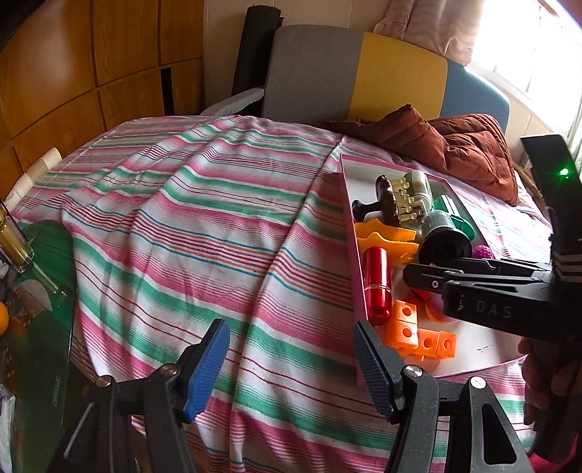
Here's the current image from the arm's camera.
In this picture, how far from the camera is the spot at <301, 92>? Measure in inches. Round it. Write numbers in words. Answer: thirty-four inches
the spot at <308, 293> vs the spot at <169, 342>, which is further away Answer: the spot at <308, 293>
Tell me the distance from the viewpoint to the spot at <439, 223>. Measure in inches. Round it. Write numbers in words. Answer: eight inches
Find the distance between the spot at <301, 92> and the spot at <169, 342>. Measure in inches. Round it. Write numbers in words. Answer: forty inches
Can you tell how far the spot at <330, 138> is from the camera? Measure in inches. Round it. Write numbers in words. Answer: seventeen inches
Between the spot at <308, 293> and the spot at <184, 363>, what's the distance? Measure in inches. Round it. Write numbers in words. Answer: five inches
From the camera, how far is the spot at <328, 402>? Measure in inches. Round it. Write numbers in words. Answer: five inches
i need the depth for the spot at <184, 363>
Measure in inches. Round it. Write numbers in words. Answer: three inches
